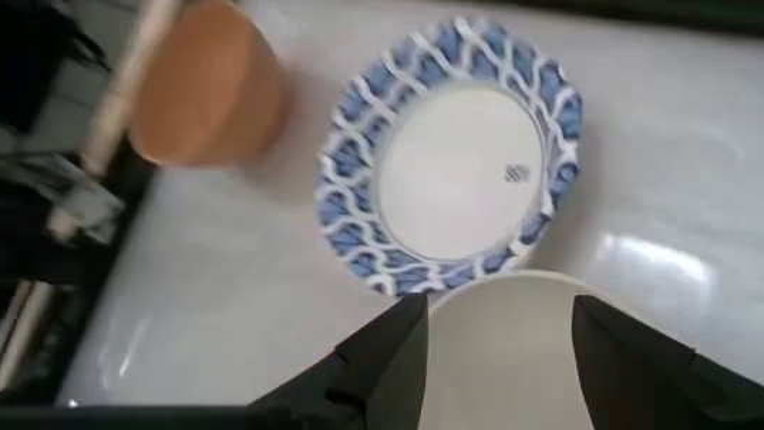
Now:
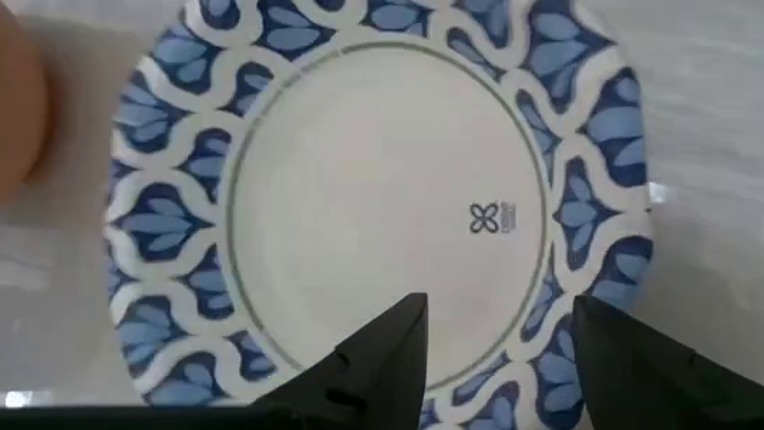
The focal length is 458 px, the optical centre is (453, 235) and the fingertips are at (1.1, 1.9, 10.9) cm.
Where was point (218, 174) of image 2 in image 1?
[379, 142]
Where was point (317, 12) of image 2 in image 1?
[447, 65]
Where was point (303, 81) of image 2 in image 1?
[434, 100]
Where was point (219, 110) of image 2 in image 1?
[388, 108]
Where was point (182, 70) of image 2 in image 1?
[376, 85]
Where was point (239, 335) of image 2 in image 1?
[373, 222]
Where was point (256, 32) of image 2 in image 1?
[416, 72]
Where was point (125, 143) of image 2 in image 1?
[341, 115]
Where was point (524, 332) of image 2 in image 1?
[522, 238]
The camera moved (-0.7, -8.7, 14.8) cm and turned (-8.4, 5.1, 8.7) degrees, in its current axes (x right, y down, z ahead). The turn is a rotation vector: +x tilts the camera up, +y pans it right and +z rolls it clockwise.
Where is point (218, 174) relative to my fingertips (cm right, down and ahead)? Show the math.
Match in image 1: (379, 142)
Lens distortion: small
Corrected for the turn = (379, 142) rotated by (8.4, -5.1, -8.7) degrees = (313, 83)
Disparity in x = 313 - 218 = 95 px
Pixels from centre = 313 - 453 = -140 px
Depth = (focal length * move right - pixels from centre * move ahead) / disparity = (458 * (-0.7) - (-140) * 14.8) / 95 = (-320.6 - (-2072)) / 95 = 1751.4 / 95 = 18.4 cm
Right of the camera = (x - centre x) * depth / focal length = (218 - 453) * 18.4 / 458 = -9.4 cm
Down from the camera = (y - centre y) * depth / focal length = (174 - 235) * 18.4 / 458 = -2.5 cm
Offset = (right, down, depth) - fingertips = (-9.4, -2.5, 18.4) - (1.1, 1.9, 10.9) = (-10.5, -4.4, 7.5) cm
Between the fingers? no
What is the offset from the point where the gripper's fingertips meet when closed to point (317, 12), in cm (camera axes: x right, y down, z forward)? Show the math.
Match in image 1: (447, 65)
Lens distortion: small
Corrected for the turn = (447, 65) rotated by (8.4, -5.1, -8.7) degrees = (371, -12)
Disparity in x = 371 - 317 = 54 px
Pixels from centre = 371 - 453 = -82 px
Depth = (focal length * move right - pixels from centre * move ahead) / disparity = (458 * (-0.7) - (-82) * 14.8) / 54 = (-320.6 - (-1213.6)) / 54 = 893 / 54 = 16.5 cm
Right of the camera = (x - centre x) * depth / focal length = (317 - 453) * 16.5 / 458 = -4.9 cm
Down from the camera = (y - centre y) * depth / focal length = (12 - 235) * 16.5 / 458 = -8.0 cm
Offset = (right, down, depth) - fingertips = (-4.9, -8.0, 16.5) - (1.1, 1.9, 10.9) = (-6.0, -9.9, 5.6) cm
Between the fingers? no
